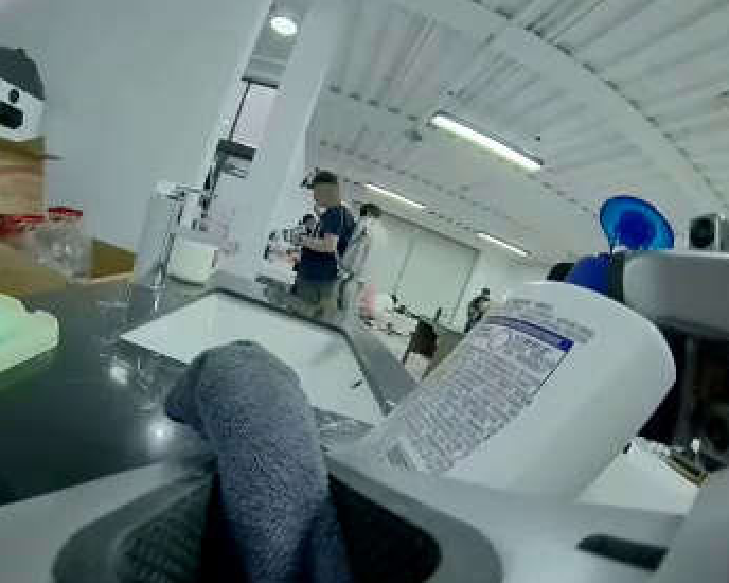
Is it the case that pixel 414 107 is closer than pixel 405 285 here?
Yes

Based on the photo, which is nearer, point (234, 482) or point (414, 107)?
point (234, 482)

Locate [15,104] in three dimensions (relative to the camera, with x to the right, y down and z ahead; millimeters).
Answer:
(-1133, -687, 582)

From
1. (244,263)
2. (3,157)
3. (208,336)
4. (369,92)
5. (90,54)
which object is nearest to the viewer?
(208,336)

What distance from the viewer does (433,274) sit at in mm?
4986

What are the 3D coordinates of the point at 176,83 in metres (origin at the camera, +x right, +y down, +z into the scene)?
(-0.665, -0.821, 0.955)

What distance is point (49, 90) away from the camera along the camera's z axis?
784 mm

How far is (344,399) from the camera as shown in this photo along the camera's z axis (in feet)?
1.16

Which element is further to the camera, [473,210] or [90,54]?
[473,210]

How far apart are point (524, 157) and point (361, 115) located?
1880mm

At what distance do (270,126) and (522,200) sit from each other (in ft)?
12.31

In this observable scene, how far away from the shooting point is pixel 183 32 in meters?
0.93

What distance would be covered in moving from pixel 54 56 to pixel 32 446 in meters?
1.72

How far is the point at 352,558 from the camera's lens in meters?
0.08

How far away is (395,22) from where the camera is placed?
2.12 meters

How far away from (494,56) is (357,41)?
1.14 metres

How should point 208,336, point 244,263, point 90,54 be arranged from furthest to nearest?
point 244,263
point 90,54
point 208,336

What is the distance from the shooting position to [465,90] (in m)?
2.77

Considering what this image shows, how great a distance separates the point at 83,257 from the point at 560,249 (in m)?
5.88

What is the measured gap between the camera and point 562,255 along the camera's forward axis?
199.78 inches

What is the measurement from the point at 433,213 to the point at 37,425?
16.796ft

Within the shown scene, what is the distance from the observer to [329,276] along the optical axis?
251.4 centimetres

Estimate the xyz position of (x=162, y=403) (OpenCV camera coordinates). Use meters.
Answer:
(-0.135, 0.079, 0.182)
